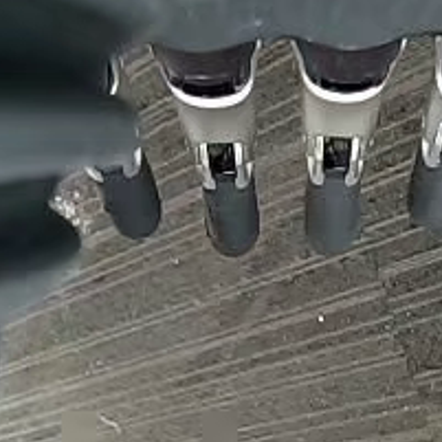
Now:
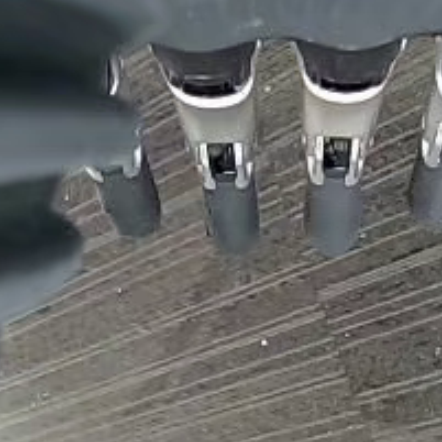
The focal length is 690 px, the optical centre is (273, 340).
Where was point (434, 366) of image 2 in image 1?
out of view
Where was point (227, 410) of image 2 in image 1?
[280, 384]
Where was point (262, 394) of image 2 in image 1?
[316, 370]
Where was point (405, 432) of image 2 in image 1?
out of view
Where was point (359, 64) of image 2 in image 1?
on the gripper
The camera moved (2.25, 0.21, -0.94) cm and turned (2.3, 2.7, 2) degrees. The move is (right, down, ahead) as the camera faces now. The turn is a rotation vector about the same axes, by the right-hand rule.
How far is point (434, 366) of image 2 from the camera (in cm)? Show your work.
Match in image 1: out of view, so can't triangulate
Depth ~ 61.4 cm
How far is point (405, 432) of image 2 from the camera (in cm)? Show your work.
Match in image 1: out of view, so can't triangulate
Depth ~ 64.1 cm
